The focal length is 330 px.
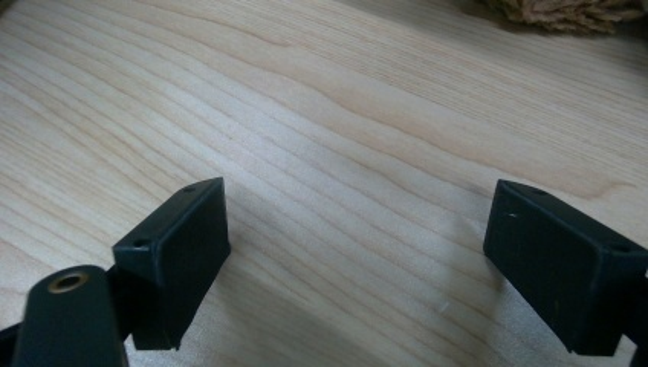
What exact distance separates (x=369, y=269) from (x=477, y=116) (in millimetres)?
74

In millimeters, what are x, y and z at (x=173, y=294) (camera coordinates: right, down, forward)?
(-30, 22, 67)

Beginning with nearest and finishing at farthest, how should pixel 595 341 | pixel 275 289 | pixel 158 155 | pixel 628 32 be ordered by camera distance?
pixel 595 341 < pixel 275 289 < pixel 158 155 < pixel 628 32

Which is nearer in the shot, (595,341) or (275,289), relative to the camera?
(595,341)

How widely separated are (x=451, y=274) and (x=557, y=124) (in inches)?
2.95

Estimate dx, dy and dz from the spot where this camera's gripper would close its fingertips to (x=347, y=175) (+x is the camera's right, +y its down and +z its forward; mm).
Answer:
(0, -9, 7)

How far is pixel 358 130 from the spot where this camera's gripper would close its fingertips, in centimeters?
3.0

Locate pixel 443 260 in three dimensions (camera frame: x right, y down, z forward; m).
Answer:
(0.038, 0.025, 0.105)

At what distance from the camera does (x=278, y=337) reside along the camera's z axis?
97 mm

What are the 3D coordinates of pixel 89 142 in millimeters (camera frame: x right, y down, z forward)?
(-90, -15, 126)

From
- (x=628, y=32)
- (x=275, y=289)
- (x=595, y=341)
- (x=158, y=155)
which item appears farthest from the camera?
(x=628, y=32)

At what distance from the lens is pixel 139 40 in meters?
0.148

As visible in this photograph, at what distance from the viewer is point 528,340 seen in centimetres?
9.4

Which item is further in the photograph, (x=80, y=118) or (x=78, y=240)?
(x=80, y=118)

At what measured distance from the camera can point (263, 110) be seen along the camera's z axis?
0.431 ft

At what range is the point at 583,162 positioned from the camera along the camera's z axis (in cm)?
11.9

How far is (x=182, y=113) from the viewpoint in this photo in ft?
0.430

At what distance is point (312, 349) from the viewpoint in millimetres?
95

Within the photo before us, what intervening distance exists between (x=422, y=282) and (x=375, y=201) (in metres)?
0.030

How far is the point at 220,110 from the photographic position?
13.2 centimetres

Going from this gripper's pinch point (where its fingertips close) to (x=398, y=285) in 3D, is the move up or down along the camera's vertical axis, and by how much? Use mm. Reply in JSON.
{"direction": "down", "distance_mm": 25}

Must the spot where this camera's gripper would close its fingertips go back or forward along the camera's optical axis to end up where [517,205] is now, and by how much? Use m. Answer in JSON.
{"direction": "back", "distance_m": 0.033}

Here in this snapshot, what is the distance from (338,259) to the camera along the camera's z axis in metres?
0.106

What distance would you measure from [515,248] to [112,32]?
0.180m

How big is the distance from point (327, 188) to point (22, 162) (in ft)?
0.376

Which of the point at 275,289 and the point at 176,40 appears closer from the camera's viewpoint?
the point at 275,289

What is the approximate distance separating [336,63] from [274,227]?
0.246 ft
